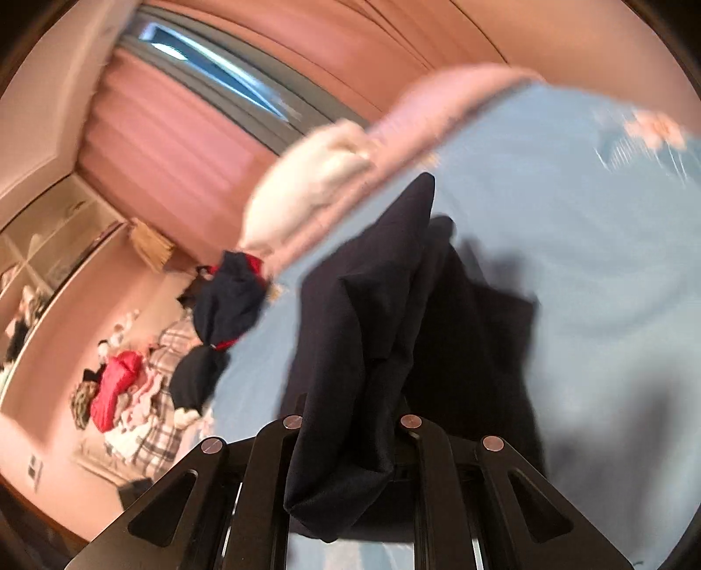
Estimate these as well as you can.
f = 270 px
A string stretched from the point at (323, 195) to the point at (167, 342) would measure 0.967 metres.
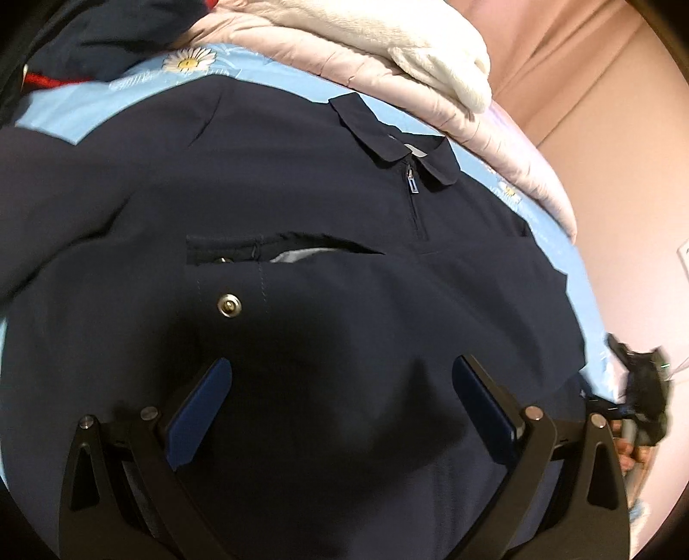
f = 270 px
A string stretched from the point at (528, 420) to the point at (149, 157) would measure 0.226 metres.
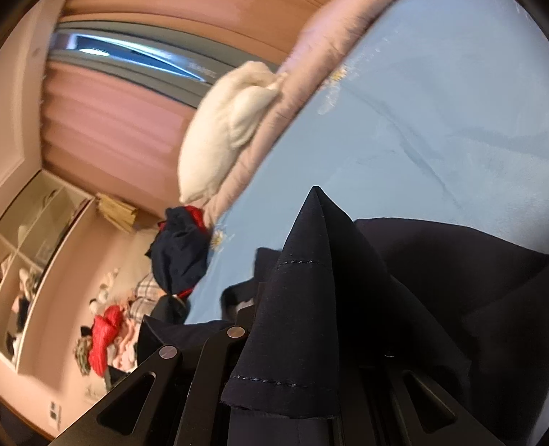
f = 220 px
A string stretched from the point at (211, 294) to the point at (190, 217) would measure 0.308 metres.
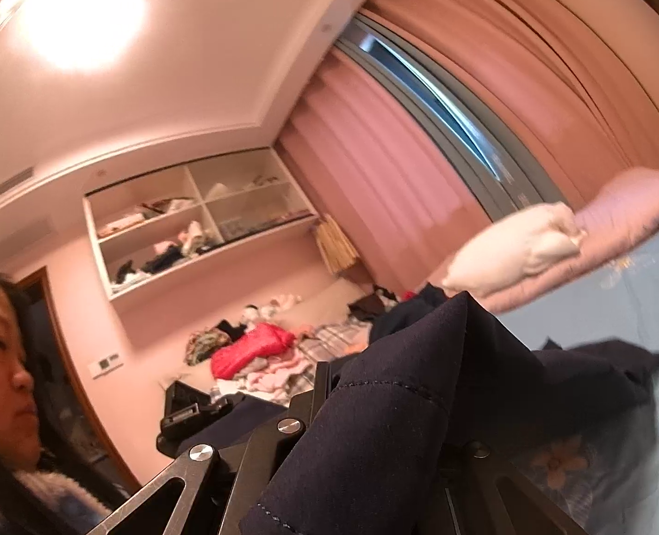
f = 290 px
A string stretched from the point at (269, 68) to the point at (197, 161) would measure 0.756 metres.
